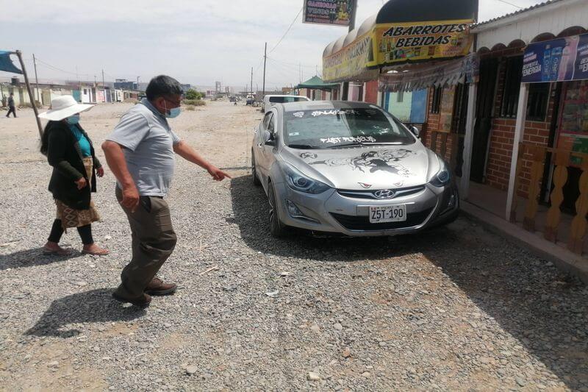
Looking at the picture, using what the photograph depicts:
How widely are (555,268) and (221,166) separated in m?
7.91

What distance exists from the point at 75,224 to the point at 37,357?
5.89ft

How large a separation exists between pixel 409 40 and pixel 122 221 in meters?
4.60

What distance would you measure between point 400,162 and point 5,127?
24.1m

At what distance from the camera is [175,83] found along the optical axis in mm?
3119

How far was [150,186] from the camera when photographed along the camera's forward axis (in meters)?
3.08

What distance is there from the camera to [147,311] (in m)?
3.39

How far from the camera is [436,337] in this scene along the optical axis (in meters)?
2.98

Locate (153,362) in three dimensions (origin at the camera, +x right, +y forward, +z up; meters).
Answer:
(-0.87, 2.74, -1.03)

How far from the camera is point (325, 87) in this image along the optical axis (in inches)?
1189

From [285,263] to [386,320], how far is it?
1.32m

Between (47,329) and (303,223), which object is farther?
(303,223)

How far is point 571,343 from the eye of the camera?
114 inches

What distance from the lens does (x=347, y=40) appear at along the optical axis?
8680 mm

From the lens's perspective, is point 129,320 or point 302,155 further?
point 302,155

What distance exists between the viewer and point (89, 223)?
4.43 meters

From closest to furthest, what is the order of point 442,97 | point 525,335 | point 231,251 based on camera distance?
point 525,335 < point 231,251 < point 442,97

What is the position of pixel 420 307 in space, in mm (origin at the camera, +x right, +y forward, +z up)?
(968, 3389, -853)

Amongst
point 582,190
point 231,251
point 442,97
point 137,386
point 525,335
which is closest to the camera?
point 137,386

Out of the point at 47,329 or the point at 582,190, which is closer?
the point at 47,329

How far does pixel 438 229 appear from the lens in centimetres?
477

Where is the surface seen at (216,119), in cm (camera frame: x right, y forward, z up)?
(-539, 3083, 531)

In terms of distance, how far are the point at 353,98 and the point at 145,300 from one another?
20122mm
